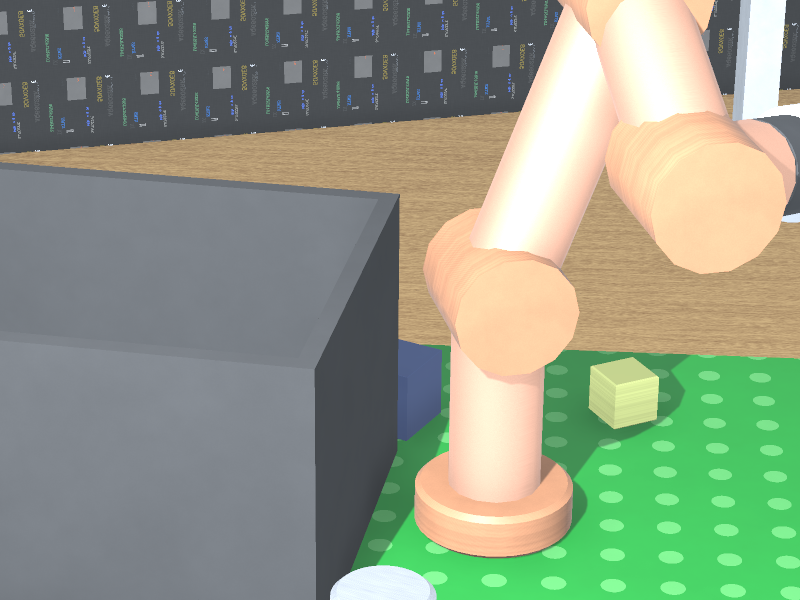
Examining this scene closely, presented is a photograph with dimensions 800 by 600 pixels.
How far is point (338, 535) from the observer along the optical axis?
5.537 ft

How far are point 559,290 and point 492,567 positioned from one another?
215 millimetres

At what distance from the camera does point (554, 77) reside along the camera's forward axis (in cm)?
165.8

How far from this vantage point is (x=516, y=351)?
5.587 feet

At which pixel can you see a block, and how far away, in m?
(623,393), 1.937 m

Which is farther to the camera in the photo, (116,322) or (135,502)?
(116,322)

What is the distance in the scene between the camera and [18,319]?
6.265 feet

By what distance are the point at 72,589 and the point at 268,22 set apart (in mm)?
3455

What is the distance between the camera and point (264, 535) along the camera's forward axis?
1611 mm

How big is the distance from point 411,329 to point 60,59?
112.9 cm

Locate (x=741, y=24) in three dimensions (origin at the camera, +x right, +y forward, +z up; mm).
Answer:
(694, 4914, 560)

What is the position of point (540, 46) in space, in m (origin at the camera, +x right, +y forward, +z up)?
(0.302, 5.202, 0.545)

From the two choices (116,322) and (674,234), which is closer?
(674,234)

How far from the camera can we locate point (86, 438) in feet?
5.266

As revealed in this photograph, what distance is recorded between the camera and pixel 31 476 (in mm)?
1626

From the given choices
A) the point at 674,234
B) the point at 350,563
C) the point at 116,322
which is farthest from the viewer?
the point at 116,322

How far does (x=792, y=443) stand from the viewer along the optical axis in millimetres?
1930

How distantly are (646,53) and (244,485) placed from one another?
1.273 feet
